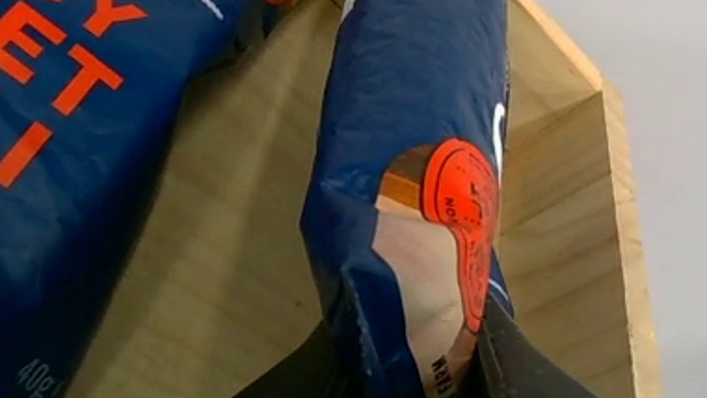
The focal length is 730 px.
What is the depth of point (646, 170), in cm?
48.5
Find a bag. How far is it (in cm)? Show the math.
Location: (400, 211)
Opposite edges: (302, 223), (495, 227)
Apparent size = sqrt((495 - 302)^2 + (227 - 223)^2) = 193 px
Physical size: about 2.9 cm
Distance = focal length * physical size / apparent size = 730 * 2.9 / 193 = 11.0 cm
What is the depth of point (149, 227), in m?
0.168
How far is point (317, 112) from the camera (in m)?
0.233
